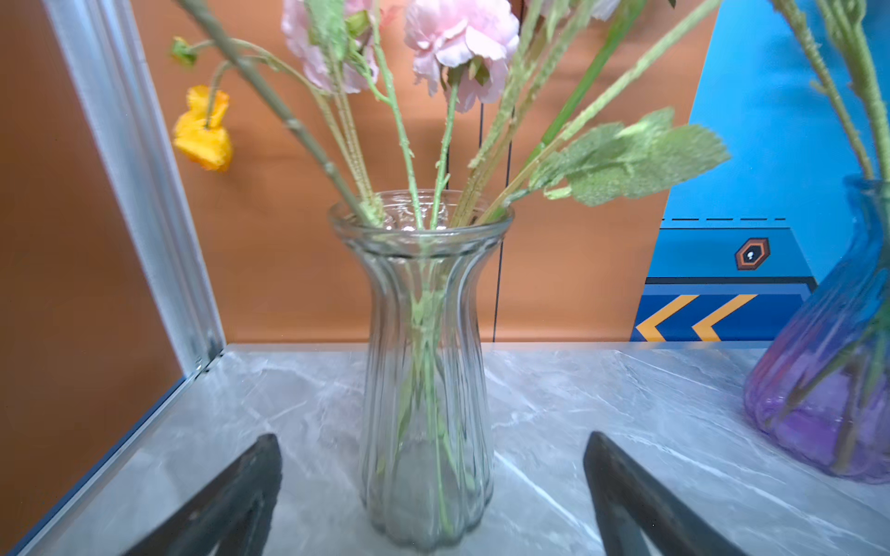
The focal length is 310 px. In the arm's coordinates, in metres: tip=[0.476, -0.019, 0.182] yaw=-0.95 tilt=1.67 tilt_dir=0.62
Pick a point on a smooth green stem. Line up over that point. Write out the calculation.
Smooth green stem: at (452, 97)
Going straight down, the gripper lands: below the image
Error right in the image ≈ 0.013 m
Error up in the image ≈ 0.170 m
Image right, in the arm's axes = (cos(yaw), sin(yaw)) = (cos(-0.95), sin(-0.95)) = (0.582, -0.813)
Image up, in the arm's axes = (-sin(yaw), cos(yaw)) = (0.813, 0.582)
Move = error right × image right + error up × image up = 0.013 × (0.582, -0.813) + 0.170 × (0.813, 0.582) = (0.146, 0.088) m
Goal = tip + move = (0.476, -0.019) + (0.146, 0.088) = (0.622, 0.069) m
Length of the move = √(0.146² + 0.088²) = 0.170 m
Lined up before moving (within 0.02 m)? 0.170 ≥ 0.02, so no
